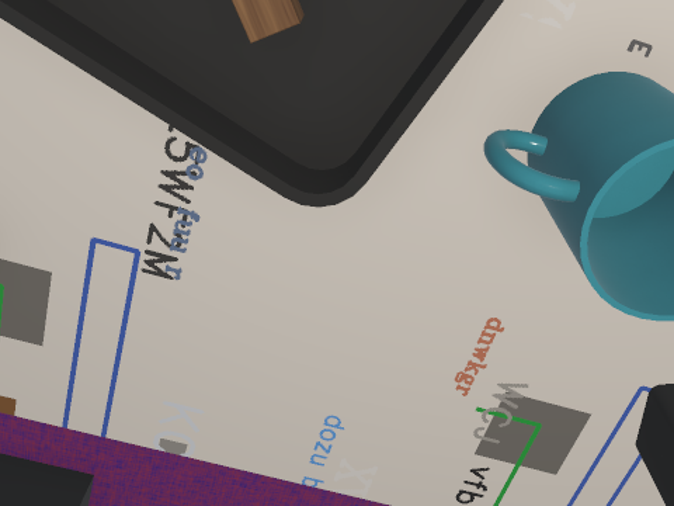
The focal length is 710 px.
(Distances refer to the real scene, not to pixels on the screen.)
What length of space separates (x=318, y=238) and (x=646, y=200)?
0.193 m

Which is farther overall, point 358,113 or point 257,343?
point 257,343

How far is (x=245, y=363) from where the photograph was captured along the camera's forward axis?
471 millimetres

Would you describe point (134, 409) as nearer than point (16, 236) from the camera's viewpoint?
No

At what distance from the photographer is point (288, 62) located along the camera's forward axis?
1.239 feet

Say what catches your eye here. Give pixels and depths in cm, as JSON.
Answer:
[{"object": "mug", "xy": [663, 207], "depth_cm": 38.9}]

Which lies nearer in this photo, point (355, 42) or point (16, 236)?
point (355, 42)

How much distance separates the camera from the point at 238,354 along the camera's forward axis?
468 millimetres

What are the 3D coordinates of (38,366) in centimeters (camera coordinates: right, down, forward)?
(-20.0, 7.6, 47.8)

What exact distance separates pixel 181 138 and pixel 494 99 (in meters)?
0.176

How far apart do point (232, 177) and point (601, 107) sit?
204 millimetres

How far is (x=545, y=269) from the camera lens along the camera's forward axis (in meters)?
0.432

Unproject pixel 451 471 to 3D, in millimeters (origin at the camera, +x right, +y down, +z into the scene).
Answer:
(82, 157, 508)

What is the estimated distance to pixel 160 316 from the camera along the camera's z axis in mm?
457

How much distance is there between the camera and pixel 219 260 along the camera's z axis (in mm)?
437

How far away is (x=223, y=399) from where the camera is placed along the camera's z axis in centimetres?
48.6

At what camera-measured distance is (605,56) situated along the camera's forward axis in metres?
0.373

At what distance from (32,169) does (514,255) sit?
0.948 ft
